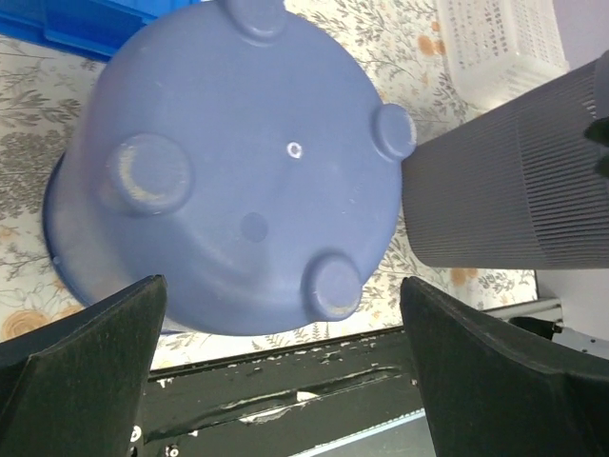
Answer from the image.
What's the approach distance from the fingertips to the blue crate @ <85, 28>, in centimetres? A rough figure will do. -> Something like 32 centimetres.
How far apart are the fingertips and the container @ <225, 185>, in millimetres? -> 71 millimetres.
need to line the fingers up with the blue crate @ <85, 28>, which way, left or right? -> The answer is left.
